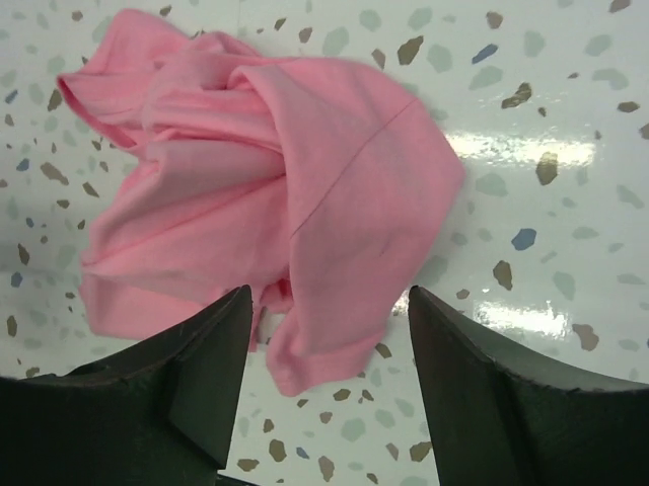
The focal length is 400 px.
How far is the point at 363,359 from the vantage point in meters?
0.278

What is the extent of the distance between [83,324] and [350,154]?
28.2 cm

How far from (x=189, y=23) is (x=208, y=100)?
0.405 feet

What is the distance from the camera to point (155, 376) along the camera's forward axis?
0.231ft

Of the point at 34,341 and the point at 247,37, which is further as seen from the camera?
the point at 34,341

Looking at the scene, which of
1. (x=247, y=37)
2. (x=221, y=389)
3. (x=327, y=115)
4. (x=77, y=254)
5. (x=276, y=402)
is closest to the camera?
(x=221, y=389)

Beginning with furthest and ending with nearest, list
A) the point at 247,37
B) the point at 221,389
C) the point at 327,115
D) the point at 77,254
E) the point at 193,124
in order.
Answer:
the point at 77,254 > the point at 247,37 > the point at 327,115 > the point at 193,124 > the point at 221,389

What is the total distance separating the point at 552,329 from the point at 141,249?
25.0 centimetres

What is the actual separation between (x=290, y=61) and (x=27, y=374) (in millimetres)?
368

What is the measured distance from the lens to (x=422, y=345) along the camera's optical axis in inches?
5.02

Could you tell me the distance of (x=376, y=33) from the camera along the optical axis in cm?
25.8

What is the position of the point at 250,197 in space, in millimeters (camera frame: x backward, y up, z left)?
(-221, 28, 45)

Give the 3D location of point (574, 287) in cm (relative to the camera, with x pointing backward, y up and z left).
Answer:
(-24.7, -2.4, -15.1)

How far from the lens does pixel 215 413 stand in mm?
103

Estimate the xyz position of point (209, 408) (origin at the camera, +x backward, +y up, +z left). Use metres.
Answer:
(-0.099, -0.040, 0.031)

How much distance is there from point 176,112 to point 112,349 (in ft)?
0.764

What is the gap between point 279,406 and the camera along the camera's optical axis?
30.7 cm

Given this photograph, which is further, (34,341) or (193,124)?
(34,341)

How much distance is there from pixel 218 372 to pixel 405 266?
161mm

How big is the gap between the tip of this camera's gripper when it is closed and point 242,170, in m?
0.096

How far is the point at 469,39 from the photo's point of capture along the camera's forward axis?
0.804 ft

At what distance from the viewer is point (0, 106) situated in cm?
33.9

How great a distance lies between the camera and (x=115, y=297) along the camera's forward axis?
289mm

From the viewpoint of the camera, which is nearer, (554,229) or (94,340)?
(554,229)

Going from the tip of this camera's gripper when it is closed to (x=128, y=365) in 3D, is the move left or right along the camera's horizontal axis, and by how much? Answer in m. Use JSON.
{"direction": "left", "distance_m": 0.038}

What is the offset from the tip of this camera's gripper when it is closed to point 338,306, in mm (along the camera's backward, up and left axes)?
(-98, -17, -5)

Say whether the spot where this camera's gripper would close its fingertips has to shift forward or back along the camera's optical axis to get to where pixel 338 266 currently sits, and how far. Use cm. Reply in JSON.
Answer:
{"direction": "forward", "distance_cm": 8.5}
